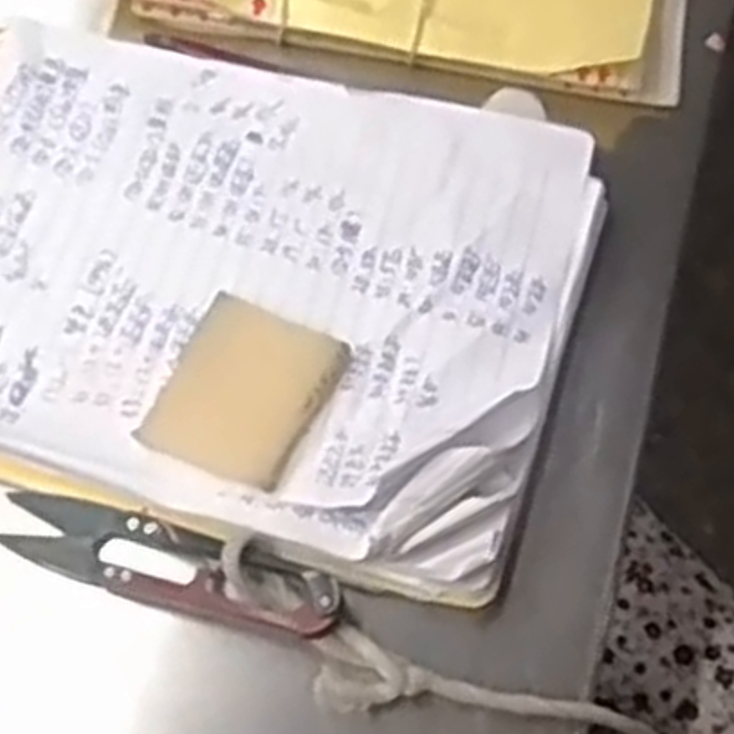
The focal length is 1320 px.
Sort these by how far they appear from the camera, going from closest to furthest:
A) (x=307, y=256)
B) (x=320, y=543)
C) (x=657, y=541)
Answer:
(x=320, y=543)
(x=307, y=256)
(x=657, y=541)

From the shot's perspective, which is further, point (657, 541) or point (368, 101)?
point (657, 541)

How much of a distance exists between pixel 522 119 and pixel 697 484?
73.8 centimetres

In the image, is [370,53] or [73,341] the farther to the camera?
[370,53]

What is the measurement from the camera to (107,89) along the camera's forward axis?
454 millimetres

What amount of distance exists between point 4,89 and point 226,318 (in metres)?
0.114

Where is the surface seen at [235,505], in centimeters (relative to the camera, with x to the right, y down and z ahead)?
(-3.8, 4.0, 39.3)

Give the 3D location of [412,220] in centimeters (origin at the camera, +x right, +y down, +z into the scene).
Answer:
(1.5, -4.8, 43.0)

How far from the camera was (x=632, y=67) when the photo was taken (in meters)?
0.458

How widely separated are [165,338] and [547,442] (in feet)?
0.402

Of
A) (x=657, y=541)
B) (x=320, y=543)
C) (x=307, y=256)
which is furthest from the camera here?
(x=657, y=541)

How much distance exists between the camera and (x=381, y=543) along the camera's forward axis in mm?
379

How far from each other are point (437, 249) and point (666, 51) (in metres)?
0.123

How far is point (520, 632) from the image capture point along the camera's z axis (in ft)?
1.273

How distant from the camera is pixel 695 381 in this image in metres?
1.159

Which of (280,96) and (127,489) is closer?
(127,489)

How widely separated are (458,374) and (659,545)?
14.6 cm

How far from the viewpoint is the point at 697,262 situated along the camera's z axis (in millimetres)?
1180

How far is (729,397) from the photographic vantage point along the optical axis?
1.161 m

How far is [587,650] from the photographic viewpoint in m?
0.384

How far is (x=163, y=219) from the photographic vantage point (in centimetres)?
43.5

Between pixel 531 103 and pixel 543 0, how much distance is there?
0.125ft

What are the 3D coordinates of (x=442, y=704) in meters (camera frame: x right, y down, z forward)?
(0.022, 0.096, 0.376)
